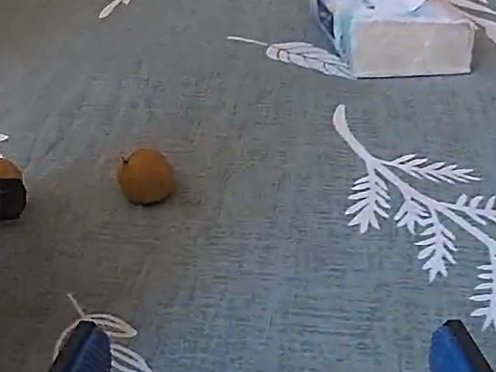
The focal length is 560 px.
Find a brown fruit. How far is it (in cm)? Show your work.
Position in the image: (147, 181)
Edges: (131, 154), (161, 201)
Apparent size = sqrt((161 - 131)^2 + (201 - 154)^2) = 56 px
Actual size ≈ 2.6 cm
Depth = focal length * actual size / apparent size = 560 * 2.6 / 56 = 26.0 cm
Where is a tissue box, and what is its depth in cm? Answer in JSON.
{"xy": [374, 34], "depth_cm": 35.0}
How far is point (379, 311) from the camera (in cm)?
21.4
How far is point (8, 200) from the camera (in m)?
0.23
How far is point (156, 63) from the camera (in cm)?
38.2
